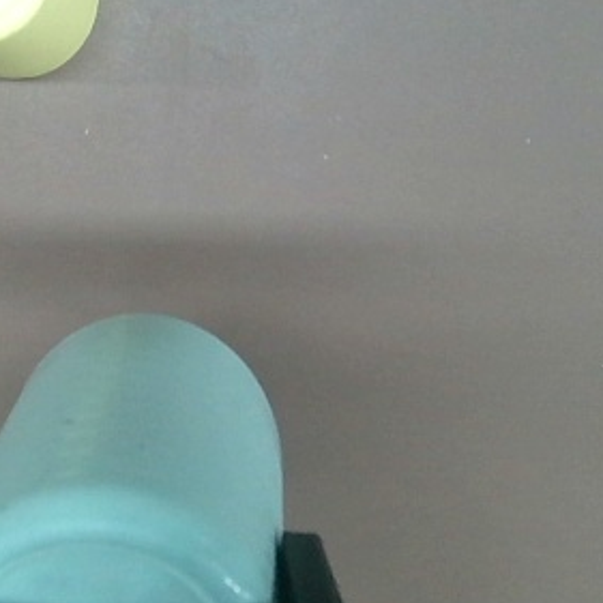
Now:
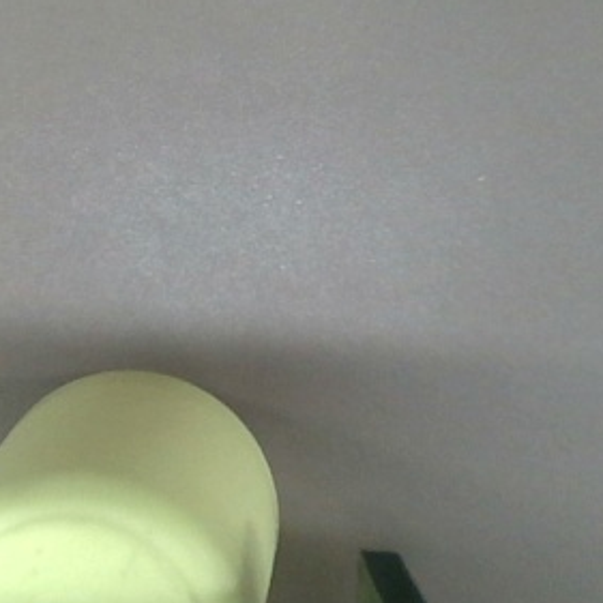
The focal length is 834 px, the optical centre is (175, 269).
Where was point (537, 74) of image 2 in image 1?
out of view
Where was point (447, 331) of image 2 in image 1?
out of view
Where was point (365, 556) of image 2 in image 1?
on the gripper
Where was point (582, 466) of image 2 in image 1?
out of view
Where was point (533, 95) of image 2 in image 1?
out of view
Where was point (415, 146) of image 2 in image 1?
out of view
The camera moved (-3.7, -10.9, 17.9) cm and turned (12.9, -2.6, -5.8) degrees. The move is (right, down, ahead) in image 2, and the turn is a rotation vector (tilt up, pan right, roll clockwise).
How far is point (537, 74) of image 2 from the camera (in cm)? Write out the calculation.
Same point in image 1: out of view, so can't triangulate
Depth ≈ 21.1 cm
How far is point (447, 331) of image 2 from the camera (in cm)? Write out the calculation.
Same point in image 1: out of view, so can't triangulate
Depth ≈ 21.0 cm
